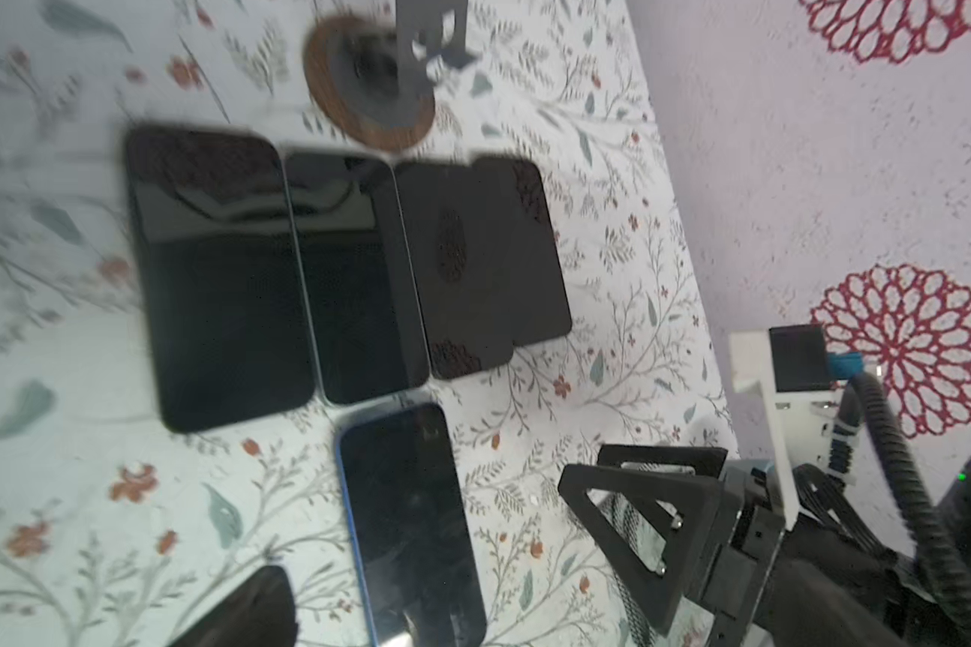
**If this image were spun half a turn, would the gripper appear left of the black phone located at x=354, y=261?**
Yes.

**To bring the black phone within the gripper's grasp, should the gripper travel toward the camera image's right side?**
No.

